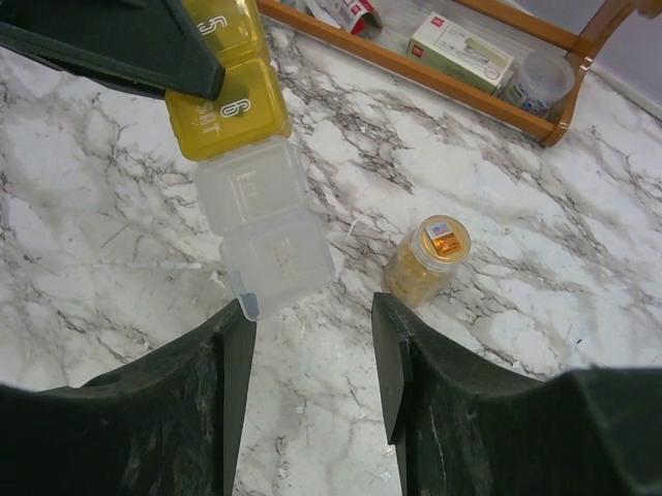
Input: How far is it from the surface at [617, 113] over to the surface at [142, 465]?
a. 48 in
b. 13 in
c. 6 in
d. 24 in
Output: d
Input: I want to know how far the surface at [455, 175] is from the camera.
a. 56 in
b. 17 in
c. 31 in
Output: b
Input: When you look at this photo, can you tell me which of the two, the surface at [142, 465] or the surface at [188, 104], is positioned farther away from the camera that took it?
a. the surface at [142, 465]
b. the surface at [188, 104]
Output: b
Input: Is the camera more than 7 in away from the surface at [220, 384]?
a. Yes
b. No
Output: b
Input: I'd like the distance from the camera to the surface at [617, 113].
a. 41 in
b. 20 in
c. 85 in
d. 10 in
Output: b
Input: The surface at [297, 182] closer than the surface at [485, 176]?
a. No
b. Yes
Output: b
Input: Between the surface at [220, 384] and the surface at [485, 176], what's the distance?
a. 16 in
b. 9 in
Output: a
